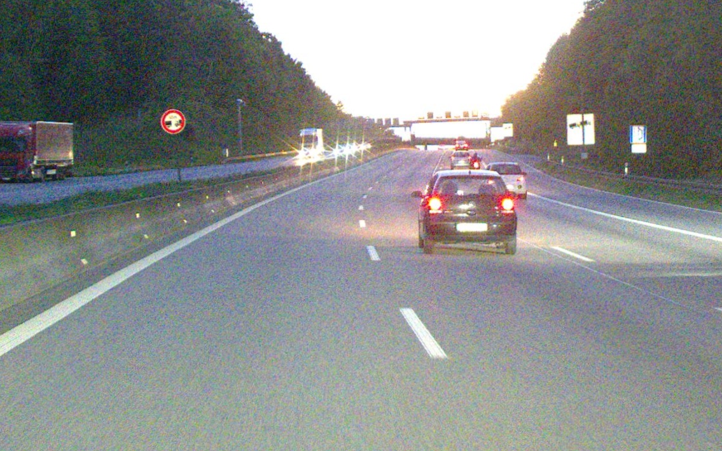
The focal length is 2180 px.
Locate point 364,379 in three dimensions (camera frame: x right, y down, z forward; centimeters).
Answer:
(3, 111, 1580)

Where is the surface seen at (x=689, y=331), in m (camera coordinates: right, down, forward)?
(3.09, 0.99, 20.55)

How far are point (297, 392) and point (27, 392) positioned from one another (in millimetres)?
1838

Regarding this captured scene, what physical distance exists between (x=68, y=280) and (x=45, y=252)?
72 centimetres

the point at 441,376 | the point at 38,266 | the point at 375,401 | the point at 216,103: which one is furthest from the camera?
the point at 216,103

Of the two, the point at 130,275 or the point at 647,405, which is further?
the point at 130,275

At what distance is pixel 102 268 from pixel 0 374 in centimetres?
1490

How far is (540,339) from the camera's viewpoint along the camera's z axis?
1951 cm

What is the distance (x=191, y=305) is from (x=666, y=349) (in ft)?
22.9

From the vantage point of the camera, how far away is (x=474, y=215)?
3560 cm

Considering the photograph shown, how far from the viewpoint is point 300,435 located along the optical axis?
12.6 meters

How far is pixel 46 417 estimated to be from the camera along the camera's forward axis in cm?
1341

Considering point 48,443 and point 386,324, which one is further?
point 386,324

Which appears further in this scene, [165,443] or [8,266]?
[8,266]

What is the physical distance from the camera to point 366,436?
41.5 feet

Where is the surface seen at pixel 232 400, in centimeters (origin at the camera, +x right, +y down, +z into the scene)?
(-85, 115, 1438)

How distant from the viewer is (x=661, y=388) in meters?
15.4

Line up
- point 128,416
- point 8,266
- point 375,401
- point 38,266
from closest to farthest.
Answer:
point 128,416, point 375,401, point 8,266, point 38,266

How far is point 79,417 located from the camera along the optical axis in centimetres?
1334

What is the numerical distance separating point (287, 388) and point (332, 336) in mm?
4738

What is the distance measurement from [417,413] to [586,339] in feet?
20.0

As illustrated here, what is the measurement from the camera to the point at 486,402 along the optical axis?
14353 mm

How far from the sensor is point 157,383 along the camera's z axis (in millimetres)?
15479
